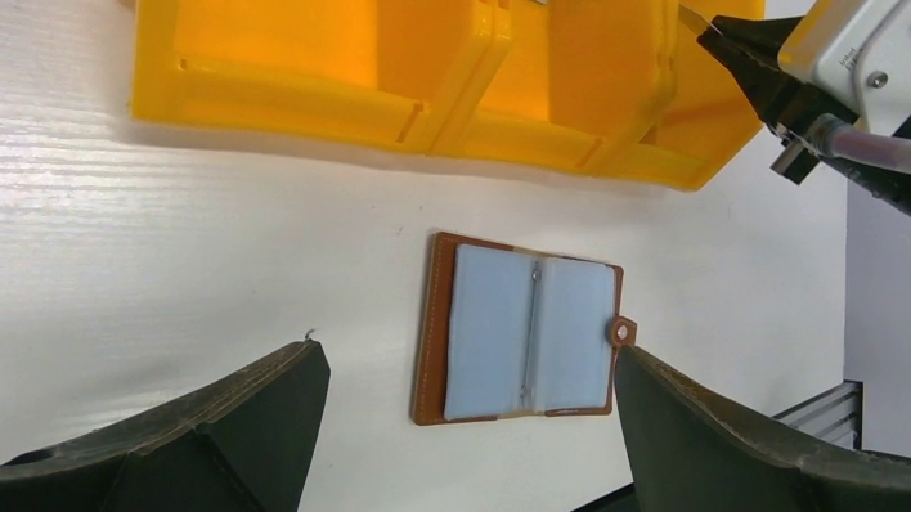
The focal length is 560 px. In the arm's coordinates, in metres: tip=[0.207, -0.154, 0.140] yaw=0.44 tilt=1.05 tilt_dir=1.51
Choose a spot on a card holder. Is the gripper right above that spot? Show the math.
Card holder: at (525, 329)
Spot straight below the gripper: (290, 322)
Gap right in the picture: about 0.142 m
Gap up in the picture: about -0.011 m
Picture right, in the arm's axes = (cos(yaw), sin(yaw)) = (cos(0.44), sin(0.44)) = (0.905, 0.426)
Picture up, in the arm's axes = (-sin(yaw), cos(yaw)) = (-0.426, 0.905)
Move = gap right * picture right + gap up * picture up = 0.142 * (0.905, 0.426) + (-0.011) * (-0.426, 0.905) = (0.133, 0.051) m
New position = tip + move = (0.207, -0.154) + (0.133, 0.051) = (0.340, -0.103) m
Length of the move = sqrt(0.133^2 + 0.051^2) = 0.142 m
Lined up (within 0.02 m)? 0.142 >= 0.02, so no
